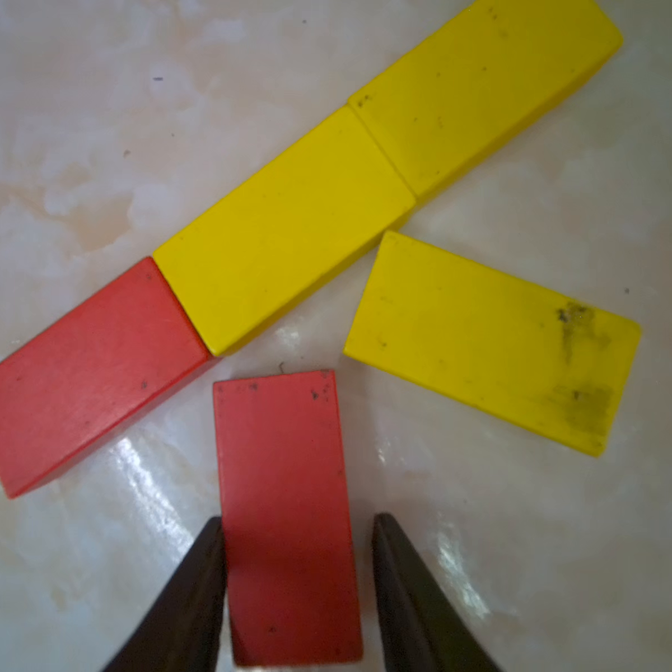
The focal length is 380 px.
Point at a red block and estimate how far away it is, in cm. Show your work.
Position in the image: (294, 607)
Edge pixels: (223, 527), (349, 515)
Size in the image = √((349 − 223)² + (527 − 515)²) = 127 px
Physical size ≈ 2.8 cm
Depth = focal length × physical size / size in the image = 380 × 2.8 / 127 = 8.4 cm
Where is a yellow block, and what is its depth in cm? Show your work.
Position in the image: (466, 330)
Edge pixels: (470, 405), (518, 278)
Size in the image = √((518 − 470)² + (405 − 278)²) = 136 px
Physical size ≈ 3.1 cm
Depth = focal length × physical size / size in the image = 380 × 3.1 / 136 = 8.7 cm
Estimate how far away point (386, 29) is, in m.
0.12
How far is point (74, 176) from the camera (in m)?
0.12
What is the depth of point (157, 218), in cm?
11.3
